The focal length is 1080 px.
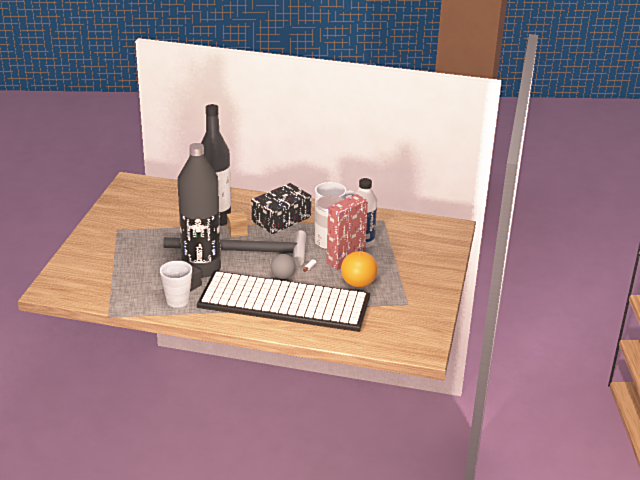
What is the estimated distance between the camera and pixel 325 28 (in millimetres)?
4773

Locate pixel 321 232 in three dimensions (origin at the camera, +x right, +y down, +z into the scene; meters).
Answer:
(0.003, -0.017, 2.518)

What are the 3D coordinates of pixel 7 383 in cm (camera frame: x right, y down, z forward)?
(-93.2, 42.8, 322.8)

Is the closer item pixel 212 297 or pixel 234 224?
pixel 212 297

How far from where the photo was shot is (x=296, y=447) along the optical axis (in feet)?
9.944

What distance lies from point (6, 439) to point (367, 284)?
1.257 m

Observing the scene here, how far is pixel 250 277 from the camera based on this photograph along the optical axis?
2.409 metres

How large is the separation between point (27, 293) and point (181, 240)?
0.354m

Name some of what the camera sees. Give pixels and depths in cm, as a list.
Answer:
- cube [237,224]: 256.1 cm
- keyboard [285,301]: 233.7 cm

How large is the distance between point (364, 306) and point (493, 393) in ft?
3.452

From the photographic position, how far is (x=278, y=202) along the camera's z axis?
2.592 meters

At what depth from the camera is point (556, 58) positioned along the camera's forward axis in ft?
15.991

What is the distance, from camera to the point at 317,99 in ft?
9.220

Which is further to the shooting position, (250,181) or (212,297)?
(250,181)

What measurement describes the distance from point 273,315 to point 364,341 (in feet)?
0.668

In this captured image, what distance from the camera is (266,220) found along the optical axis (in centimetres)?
258.7

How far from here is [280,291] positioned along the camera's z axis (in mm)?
2367

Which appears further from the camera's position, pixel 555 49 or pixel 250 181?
pixel 555 49
